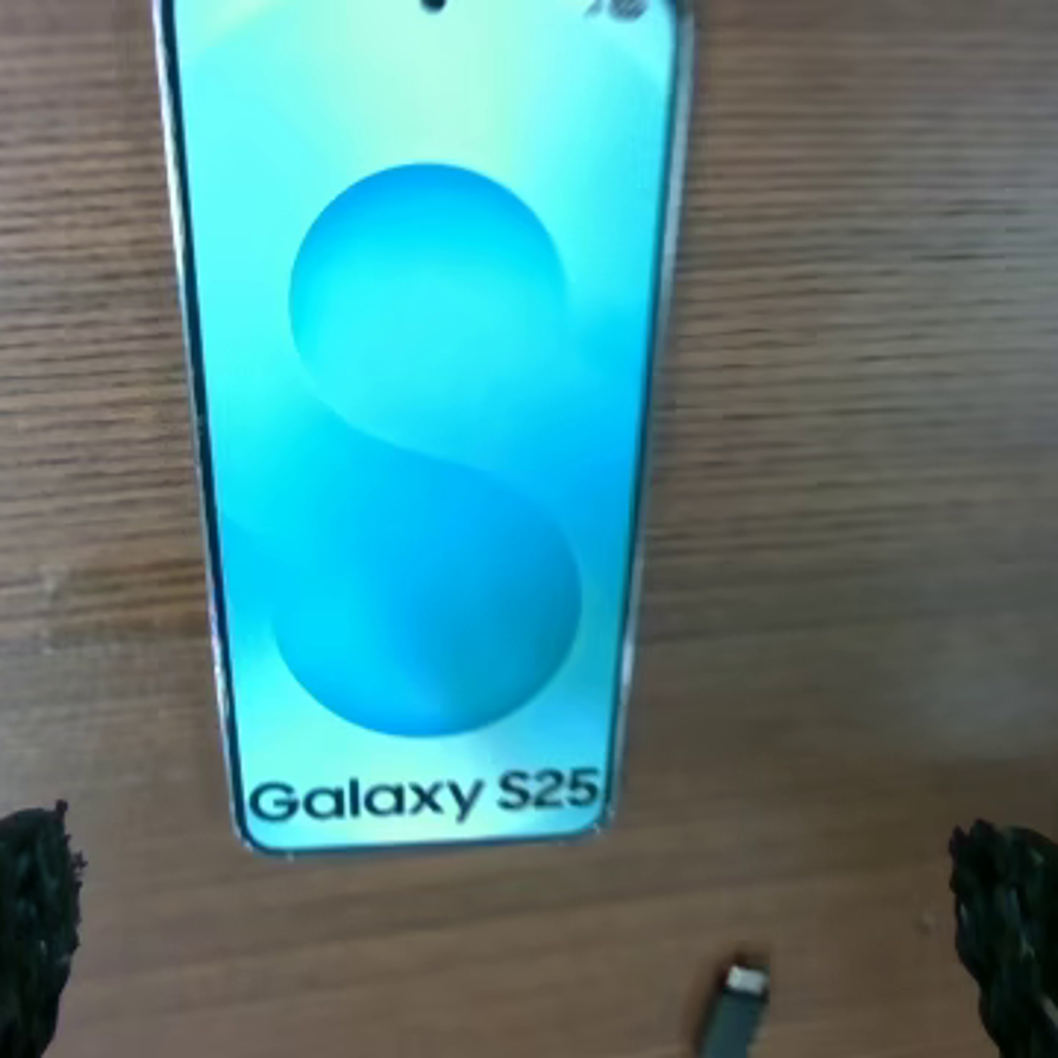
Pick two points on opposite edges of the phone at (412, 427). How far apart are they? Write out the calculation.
True span ~ 6.9 cm
Edge pixels: (195, 427), (645, 427)
Apparent span = 645 - 195 = 450 px
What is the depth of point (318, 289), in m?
0.135
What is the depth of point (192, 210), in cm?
12.8
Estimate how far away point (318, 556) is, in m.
0.151
